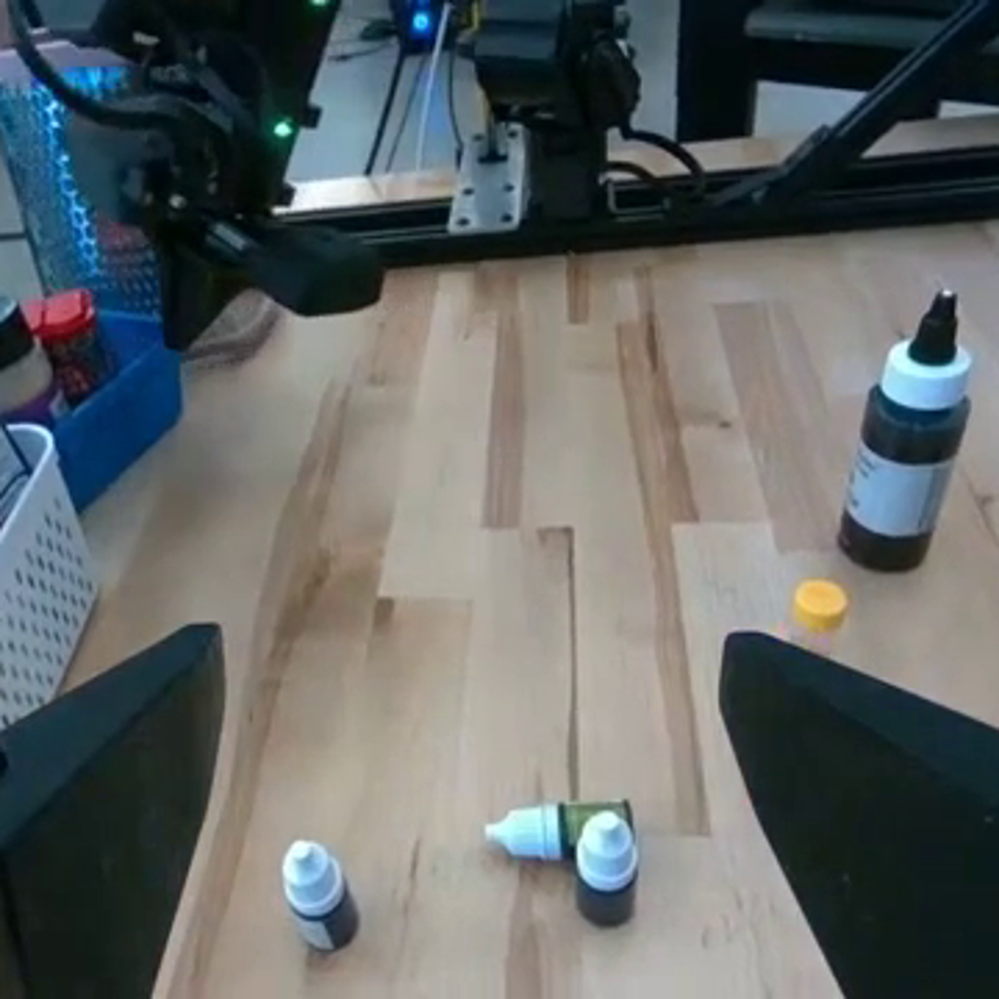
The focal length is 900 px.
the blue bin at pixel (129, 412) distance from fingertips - 42.5 cm
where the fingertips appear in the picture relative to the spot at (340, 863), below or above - above
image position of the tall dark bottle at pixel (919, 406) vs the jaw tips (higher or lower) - higher
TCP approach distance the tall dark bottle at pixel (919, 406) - 22.2 cm
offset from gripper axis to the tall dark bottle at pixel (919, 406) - right 18.0 cm, down 2.1 cm
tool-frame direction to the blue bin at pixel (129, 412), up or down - down
